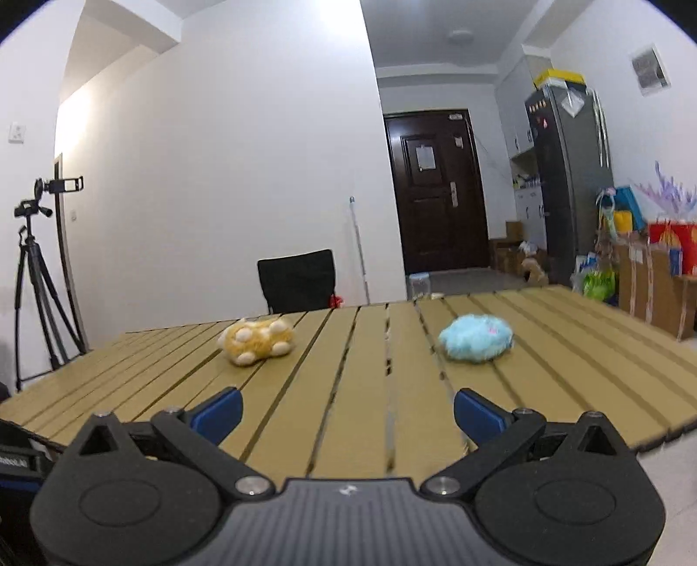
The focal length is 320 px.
the spot at (102,200) camera distance: 191 cm
nearer to lens (the spot at (467,208) / the spot at (349,252)): the spot at (349,252)
the spot at (325,224) camera range: 182 cm
sensor-to-spot at (222,210) distance: 185 cm
est. distance the spot at (441,82) to the spot at (251,387): 456 cm
